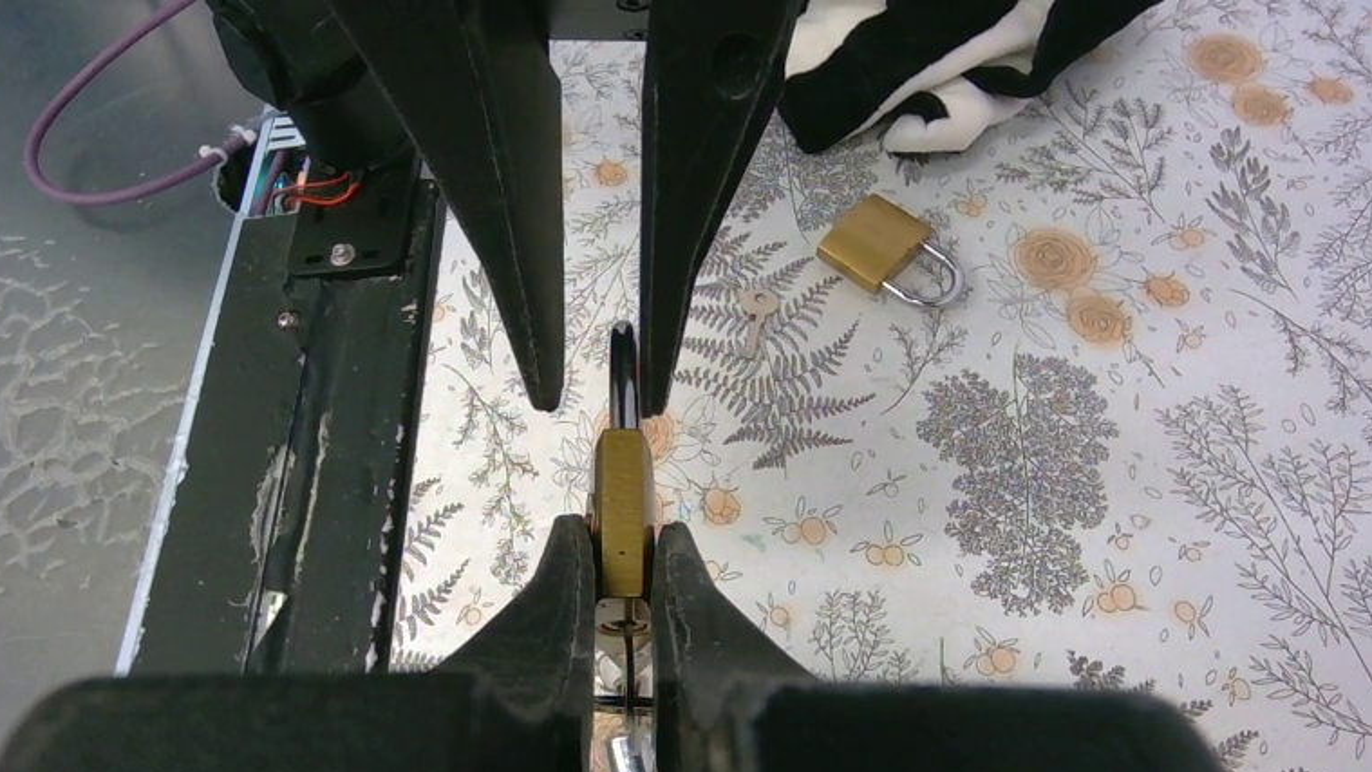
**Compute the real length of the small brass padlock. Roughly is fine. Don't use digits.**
Seven centimetres

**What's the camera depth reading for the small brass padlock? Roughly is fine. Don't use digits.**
Forty centimetres

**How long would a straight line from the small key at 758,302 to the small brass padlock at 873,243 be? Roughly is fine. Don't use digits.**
Seven centimetres

